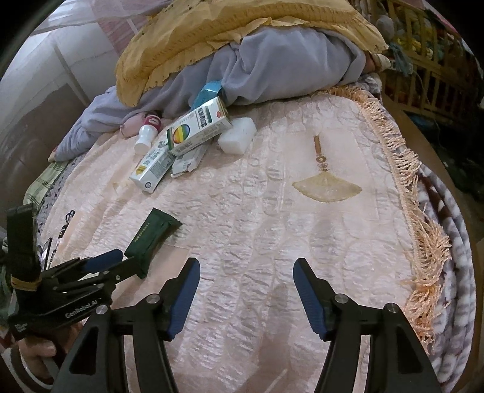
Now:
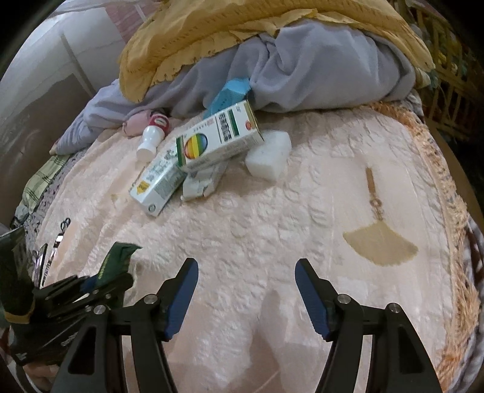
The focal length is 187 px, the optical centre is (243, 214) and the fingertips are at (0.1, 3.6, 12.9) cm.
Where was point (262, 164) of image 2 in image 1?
[230, 141]
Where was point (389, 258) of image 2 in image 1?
[333, 196]
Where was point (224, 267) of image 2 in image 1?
[202, 218]
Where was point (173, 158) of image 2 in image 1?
[164, 146]
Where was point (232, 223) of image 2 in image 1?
[209, 188]
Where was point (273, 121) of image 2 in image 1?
[244, 112]
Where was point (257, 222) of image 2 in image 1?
[228, 184]
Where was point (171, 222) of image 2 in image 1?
[163, 194]
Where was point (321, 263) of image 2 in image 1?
[275, 206]
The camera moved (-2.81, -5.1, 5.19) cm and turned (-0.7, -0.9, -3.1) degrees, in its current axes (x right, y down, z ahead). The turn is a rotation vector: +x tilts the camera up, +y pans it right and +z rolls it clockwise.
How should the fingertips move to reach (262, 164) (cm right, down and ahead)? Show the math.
Same point in image 1: (230, 141)
Lens distortion: too large to triangulate
Depth by eye ≈ 19.0 cm
Right of the camera ≈ 2.0 cm
Down from the camera ≈ -5.3 cm
Offset = (right, down, depth) - fingertips = (2.0, -5.3, 19.0) - (0.1, 3.6, 12.9) = (1.9, -8.9, 6.1) cm
Between the fingers? no
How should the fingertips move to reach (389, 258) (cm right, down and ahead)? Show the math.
Same point in image 1: (333, 196)
Lens distortion: too large to triangulate
Depth by eye ≈ 11.7 cm
Right of the camera ≈ 12.1 cm
Down from the camera ≈ 3.6 cm
Offset = (right, down, depth) - fingertips = (12.1, 3.6, 11.7) - (0.1, 3.6, 12.9) = (12.0, 0.0, -1.2) cm
Between the fingers? no
